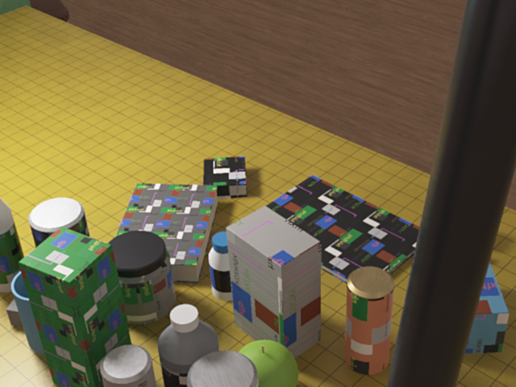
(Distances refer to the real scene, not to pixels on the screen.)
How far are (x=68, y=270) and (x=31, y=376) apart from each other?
0.216 metres

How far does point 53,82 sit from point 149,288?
75.0 centimetres

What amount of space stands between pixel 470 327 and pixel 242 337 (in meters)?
0.498

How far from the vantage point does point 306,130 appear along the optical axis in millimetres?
1422

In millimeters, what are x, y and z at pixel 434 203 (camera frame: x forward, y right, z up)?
(506, 112, -6)

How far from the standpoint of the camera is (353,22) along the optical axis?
3429 mm

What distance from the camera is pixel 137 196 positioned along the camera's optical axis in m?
1.225

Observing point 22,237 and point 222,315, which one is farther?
point 22,237

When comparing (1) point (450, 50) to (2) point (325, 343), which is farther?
(1) point (450, 50)

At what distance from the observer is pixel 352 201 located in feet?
4.033

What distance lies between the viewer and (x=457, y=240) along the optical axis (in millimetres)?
506

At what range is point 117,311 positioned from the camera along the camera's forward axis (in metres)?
0.920

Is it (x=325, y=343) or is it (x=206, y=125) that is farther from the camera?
(x=206, y=125)

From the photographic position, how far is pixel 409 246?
3.728 feet

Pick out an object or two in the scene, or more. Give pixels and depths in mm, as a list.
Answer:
- box [226, 176]: 1267 mm

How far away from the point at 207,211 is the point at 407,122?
168.3cm

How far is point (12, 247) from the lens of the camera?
1079 mm

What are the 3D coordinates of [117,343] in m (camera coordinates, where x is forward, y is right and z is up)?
(0.938, -0.165, -0.177)
